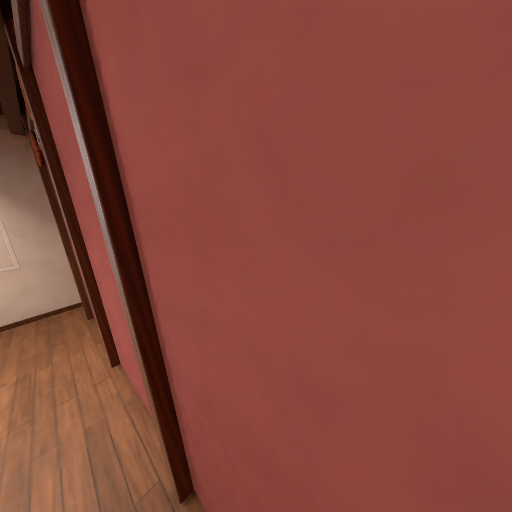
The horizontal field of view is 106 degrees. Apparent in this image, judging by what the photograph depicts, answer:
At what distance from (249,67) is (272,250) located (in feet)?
0.81

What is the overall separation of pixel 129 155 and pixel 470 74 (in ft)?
2.40

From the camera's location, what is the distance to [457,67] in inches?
5.58

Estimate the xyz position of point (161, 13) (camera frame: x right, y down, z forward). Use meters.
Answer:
(-0.169, -0.435, 0.345)

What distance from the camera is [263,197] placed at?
28.7 cm

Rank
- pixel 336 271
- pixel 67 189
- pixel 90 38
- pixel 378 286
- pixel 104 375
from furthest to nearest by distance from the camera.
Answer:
1. pixel 104 375
2. pixel 67 189
3. pixel 90 38
4. pixel 336 271
5. pixel 378 286

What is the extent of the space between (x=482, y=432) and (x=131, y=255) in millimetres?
905

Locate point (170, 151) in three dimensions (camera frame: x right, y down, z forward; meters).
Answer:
(-0.191, -0.234, 0.431)

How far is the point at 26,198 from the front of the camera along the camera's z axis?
304.5cm

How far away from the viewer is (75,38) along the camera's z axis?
1.902ft

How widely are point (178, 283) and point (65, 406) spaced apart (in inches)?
83.66

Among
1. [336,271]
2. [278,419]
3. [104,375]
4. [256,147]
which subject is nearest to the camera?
[336,271]

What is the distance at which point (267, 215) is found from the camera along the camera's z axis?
290 mm

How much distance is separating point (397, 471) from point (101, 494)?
67.61 inches

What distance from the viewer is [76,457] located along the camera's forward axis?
1.27 metres

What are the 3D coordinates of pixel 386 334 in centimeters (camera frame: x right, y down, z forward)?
(14.7, 8.8, 21.7)

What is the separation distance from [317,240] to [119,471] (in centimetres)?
186.8

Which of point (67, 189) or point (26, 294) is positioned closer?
point (67, 189)

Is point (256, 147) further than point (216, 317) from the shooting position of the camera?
No

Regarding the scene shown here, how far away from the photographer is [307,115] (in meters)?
0.22

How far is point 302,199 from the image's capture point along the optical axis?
0.25 meters

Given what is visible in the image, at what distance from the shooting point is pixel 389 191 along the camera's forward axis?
18.5cm

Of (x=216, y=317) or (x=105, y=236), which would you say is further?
(x=105, y=236)
